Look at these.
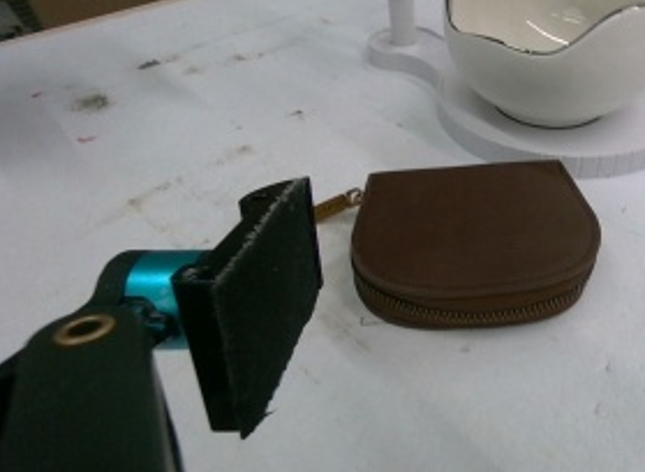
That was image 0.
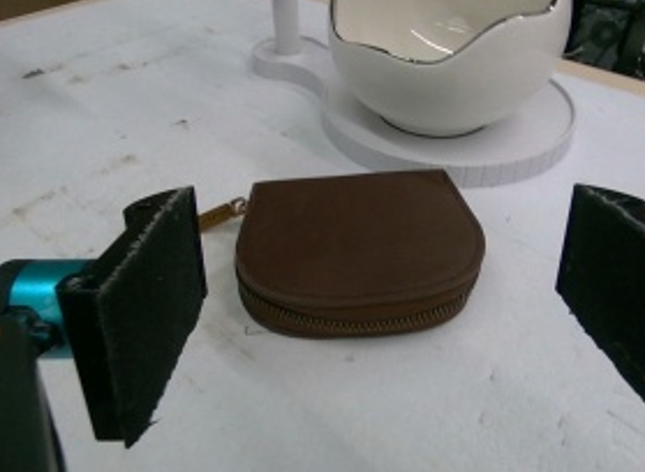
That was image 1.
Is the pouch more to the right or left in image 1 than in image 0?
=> left
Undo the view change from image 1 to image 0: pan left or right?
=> right
